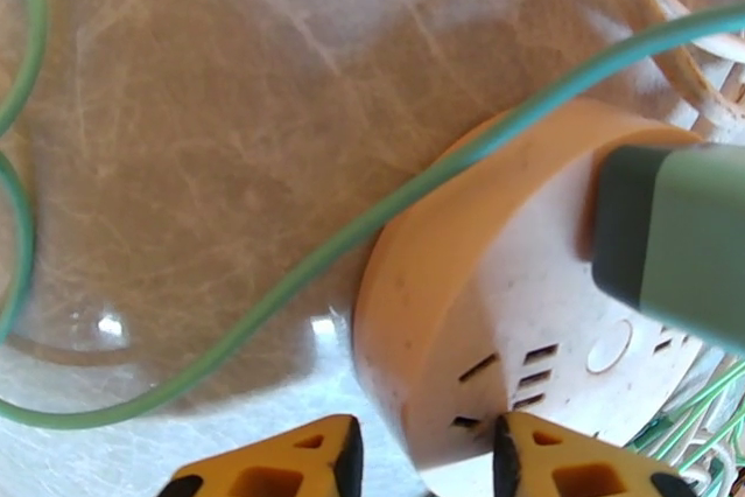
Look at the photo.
Q1. Are the jaws nearer the green plug near column 739, row 257 or the round white socket near column 494, row 321?
A1. The round white socket.

